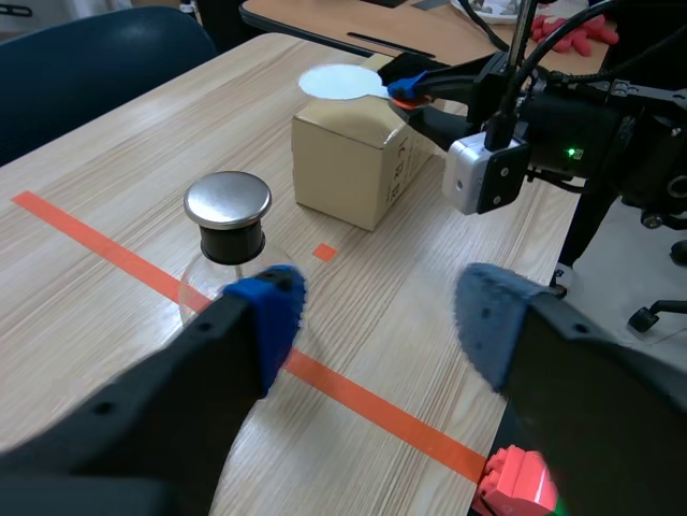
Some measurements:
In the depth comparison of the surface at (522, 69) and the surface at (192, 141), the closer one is the surface at (522, 69).
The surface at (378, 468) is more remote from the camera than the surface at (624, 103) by 4.0 cm.
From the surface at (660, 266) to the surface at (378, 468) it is 168.0 cm.
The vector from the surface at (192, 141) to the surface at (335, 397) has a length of 37.9 cm.
